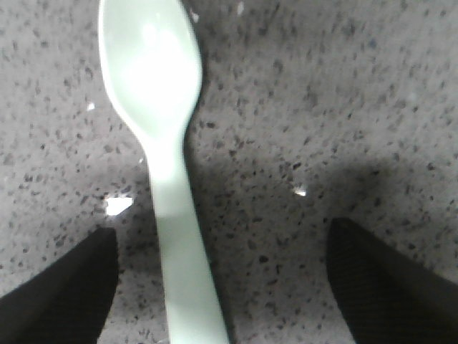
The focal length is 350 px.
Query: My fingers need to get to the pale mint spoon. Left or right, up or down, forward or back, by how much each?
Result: 0.9in to the left / 2.3in up / 0.7in forward
